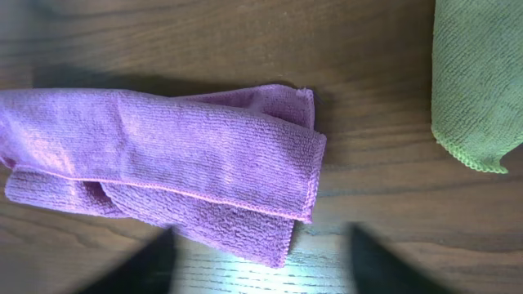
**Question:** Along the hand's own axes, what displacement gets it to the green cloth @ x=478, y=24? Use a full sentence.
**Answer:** The hand-frame displacement from the fingertips to the green cloth @ x=478, y=24 is 111 millimeters to the right, 72 millimeters up and 75 millimeters forward.

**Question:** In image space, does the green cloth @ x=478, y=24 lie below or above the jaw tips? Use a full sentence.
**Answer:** The green cloth @ x=478, y=24 appears above the jaw tips in the image.

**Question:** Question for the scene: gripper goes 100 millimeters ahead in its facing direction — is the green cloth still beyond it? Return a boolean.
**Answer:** false

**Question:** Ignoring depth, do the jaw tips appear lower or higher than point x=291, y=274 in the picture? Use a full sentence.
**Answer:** In the picture, the jaw tips appear higher than point x=291, y=274.

